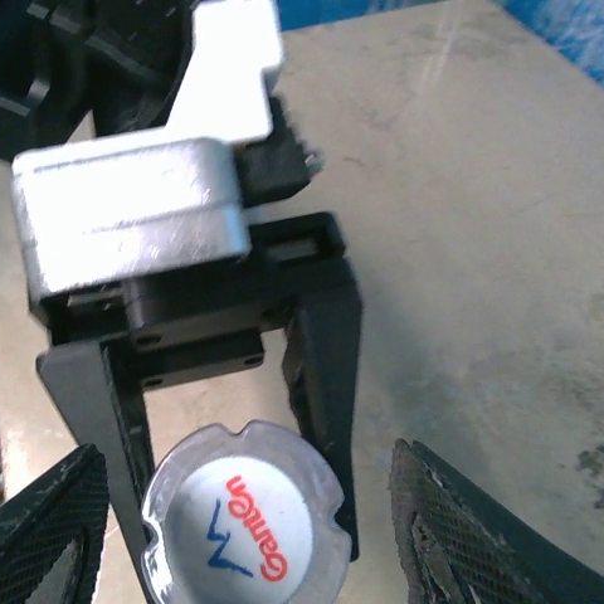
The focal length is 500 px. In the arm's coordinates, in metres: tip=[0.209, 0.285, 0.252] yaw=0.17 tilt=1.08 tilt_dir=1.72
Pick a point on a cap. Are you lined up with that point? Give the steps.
Cap: at (248, 535)
Going straight down, the gripper lands at: (247, 492)
Gap right in the picture ≈ 0.001 m
Gap up in the picture ≈ -0.008 m
Picture right, in the arm's axes = (cos(yaw), sin(yaw)) = (cos(0.17), sin(0.17)) = (0.986, 0.169)
Picture up, in the arm's axes = (-sin(yaw), cos(yaw)) = (-0.169, 0.986)
Move = gap right * picture right + gap up * picture up = 0.001 * (0.986, 0.169) + (-0.008) * (-0.169, 0.986) = (0.002, -0.008) m
Target = tip + move = (0.209, 0.285) + (0.002, -0.008) = (0.211, 0.277) m
Distance to move = sqrt(0.002^2 + (-0.008)^2) = 0.008 m
Lined up (within 0.02 m)? 0.008 < 0.02, so yes
